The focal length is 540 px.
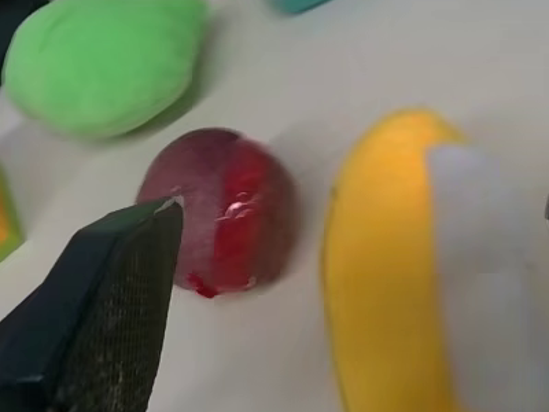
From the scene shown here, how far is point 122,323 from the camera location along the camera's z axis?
0.248 ft

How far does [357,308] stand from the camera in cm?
14.1

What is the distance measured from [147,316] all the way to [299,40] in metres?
0.220

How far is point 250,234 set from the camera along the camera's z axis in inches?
7.64

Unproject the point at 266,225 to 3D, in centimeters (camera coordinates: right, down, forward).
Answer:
(-0.2, 0.7, 19.7)

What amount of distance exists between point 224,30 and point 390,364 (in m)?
0.226

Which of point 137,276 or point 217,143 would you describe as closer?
point 137,276

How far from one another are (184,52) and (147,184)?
9.2cm

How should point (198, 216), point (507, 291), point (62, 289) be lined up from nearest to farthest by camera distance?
point (62, 289) → point (507, 291) → point (198, 216)

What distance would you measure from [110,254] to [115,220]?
13mm

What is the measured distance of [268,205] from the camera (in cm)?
19.6

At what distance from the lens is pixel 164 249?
0.296ft

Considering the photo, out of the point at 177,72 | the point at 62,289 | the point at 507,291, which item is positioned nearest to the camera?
the point at 62,289

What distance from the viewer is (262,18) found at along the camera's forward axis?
29.5 cm

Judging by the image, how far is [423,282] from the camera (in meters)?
0.130

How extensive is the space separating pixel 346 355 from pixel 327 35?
0.180 meters

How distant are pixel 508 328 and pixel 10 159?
298 mm

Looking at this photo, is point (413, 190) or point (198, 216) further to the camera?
point (198, 216)

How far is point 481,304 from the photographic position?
12.9 centimetres

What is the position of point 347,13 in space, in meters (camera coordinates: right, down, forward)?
(0.038, -0.100, 0.271)

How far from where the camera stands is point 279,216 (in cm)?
20.0

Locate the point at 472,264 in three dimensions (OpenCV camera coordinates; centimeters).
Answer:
(4.9, 1.4, 13.1)
